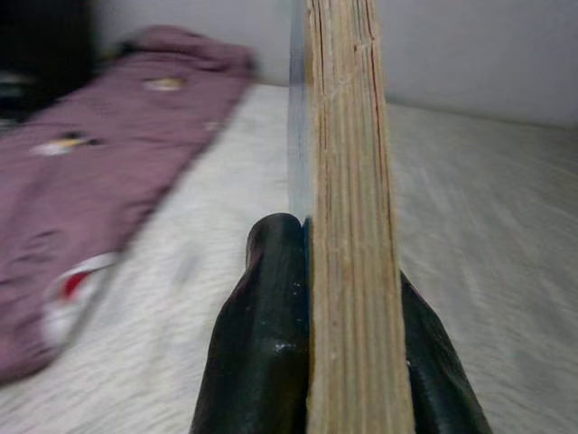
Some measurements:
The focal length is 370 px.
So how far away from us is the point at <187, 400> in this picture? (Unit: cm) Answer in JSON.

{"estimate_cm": 42.2}

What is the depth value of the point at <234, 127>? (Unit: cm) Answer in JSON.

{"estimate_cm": 101.5}

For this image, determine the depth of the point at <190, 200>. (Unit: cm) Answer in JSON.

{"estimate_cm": 73.3}

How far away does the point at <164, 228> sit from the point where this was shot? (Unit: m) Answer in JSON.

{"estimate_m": 0.657}

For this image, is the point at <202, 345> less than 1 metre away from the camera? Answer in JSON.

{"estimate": true}

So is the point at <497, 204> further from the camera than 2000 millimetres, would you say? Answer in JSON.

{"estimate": false}

